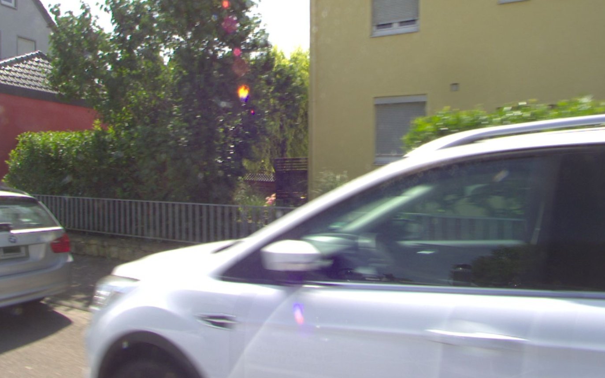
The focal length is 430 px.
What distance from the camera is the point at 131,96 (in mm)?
9402

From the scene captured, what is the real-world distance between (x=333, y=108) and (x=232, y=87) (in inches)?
149

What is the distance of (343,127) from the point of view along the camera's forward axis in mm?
10013

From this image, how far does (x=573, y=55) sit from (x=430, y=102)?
2.55m

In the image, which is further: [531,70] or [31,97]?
[31,97]

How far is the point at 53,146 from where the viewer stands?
854 centimetres

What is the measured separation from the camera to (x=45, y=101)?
16.2 metres

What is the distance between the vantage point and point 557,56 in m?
8.45

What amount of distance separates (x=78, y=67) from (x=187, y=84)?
236 cm

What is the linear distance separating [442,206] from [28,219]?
4433mm

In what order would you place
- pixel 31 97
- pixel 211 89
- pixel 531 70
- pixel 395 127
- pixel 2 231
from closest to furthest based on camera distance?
1. pixel 2 231
2. pixel 211 89
3. pixel 531 70
4. pixel 395 127
5. pixel 31 97

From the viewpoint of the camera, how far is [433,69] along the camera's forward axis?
30.3 ft

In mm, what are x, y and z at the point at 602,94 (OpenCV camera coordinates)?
(5358, -1652, 8223)

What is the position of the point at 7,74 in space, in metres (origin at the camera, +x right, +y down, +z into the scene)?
(-11.47, -4.26, 15.74)

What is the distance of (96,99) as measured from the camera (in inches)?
291

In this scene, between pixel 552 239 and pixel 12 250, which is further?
pixel 12 250

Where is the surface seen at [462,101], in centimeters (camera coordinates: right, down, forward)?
(322, -171, 907)

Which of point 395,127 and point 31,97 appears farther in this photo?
point 31,97

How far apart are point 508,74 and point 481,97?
0.62 metres

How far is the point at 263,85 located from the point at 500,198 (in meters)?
6.67

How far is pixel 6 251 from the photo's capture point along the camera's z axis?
13.5 feet

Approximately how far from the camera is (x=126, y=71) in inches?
312

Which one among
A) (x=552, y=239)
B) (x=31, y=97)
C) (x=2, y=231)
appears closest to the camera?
(x=552, y=239)
